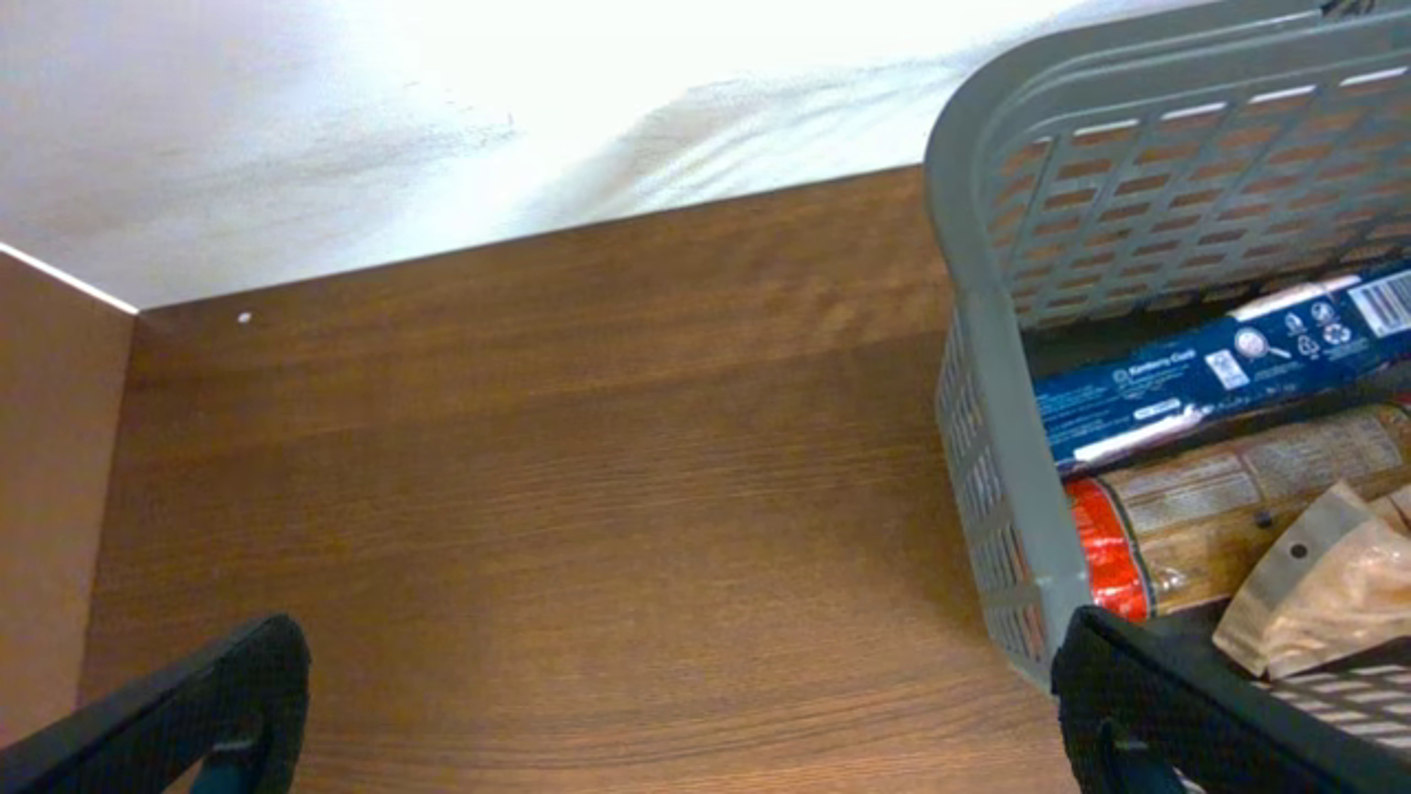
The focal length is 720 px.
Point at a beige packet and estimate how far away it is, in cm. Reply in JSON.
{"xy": [1319, 605], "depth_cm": 37.0}
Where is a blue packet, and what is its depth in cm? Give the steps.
Location: (1315, 334)
Opposite edges: (1218, 320), (1248, 410)
Size in pixels = √((1248 - 1218)² + (410 - 320)²) = 95 px
True size ≈ 5.3 cm
Distance from the camera = focal length · true size / size in pixels = 720 · 5.3 / 95 = 40.2 cm
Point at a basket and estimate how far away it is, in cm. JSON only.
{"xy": [1169, 153], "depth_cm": 32.3}
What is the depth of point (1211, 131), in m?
0.312
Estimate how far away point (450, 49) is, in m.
0.421
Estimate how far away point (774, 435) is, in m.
0.532
